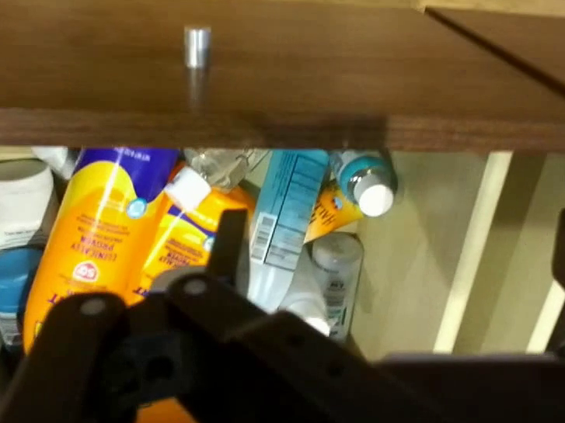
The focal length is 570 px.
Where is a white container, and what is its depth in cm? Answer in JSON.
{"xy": [14, 181], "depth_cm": 37.0}
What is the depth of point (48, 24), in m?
0.296
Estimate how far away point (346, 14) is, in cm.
38.3
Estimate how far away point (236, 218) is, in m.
0.149
